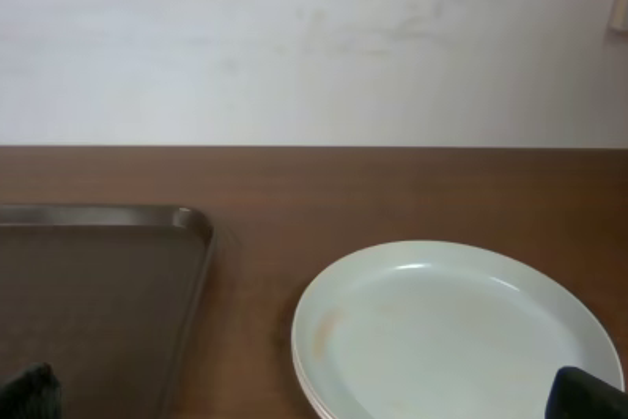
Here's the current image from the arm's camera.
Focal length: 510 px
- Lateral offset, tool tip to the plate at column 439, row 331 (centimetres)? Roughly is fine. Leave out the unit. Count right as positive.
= 9
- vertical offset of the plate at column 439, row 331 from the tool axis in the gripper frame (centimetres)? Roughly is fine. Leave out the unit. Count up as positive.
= -15
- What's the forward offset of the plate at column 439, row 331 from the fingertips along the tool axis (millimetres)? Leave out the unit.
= 202
